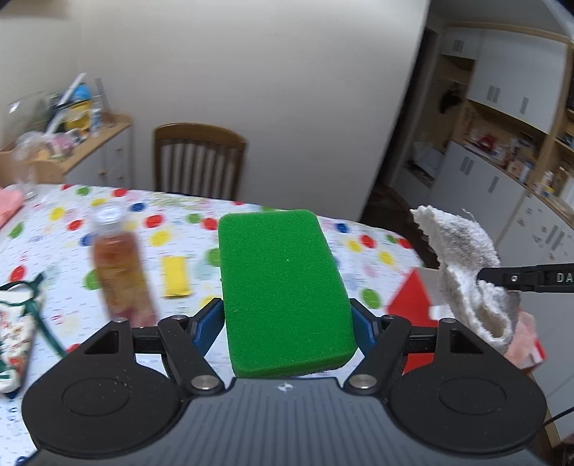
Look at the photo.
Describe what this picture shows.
A black gripper holds a green pad over a table with a colourful spotted cover, while another gripper at the right holds a fluffy white item, with a chair and cabinets behind.
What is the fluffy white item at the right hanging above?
A red and white box
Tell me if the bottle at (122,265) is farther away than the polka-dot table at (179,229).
No.
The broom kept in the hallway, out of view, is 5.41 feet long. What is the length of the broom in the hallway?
The broom is 5.41 feet long.
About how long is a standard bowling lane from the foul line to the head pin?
About 60 feet
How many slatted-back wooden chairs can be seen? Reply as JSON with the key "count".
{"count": 1}
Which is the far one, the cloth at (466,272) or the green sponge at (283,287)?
The cloth.
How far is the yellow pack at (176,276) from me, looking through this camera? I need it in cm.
About 39.2 centimetres.
